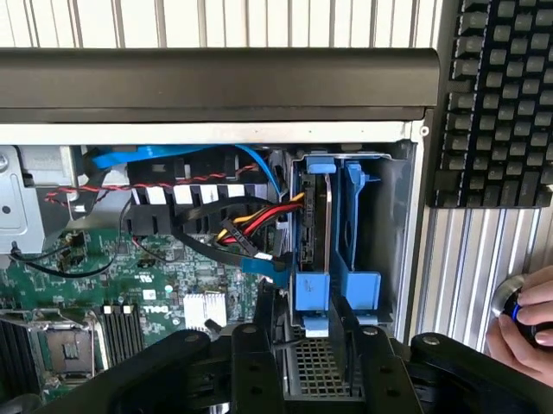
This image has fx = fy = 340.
Operator: what is distance of the spot at pixel (126, 112) to the camera
I need it in cm.
Robot: roughly 17.6 cm
Operator: Please give distance of the spot at pixel (313, 385) from the spot at pixel (103, 335). I need it in cm.
Robot: roughly 25.6 cm
Operator: For the spot at pixel (318, 343) and the spot at pixel (86, 303), which is farther from the camera?
Robot: the spot at pixel (86, 303)
Operator: In this image, which is closer: the spot at pixel (310, 97) or the spot at pixel (313, 385)?
Robot: the spot at pixel (310, 97)
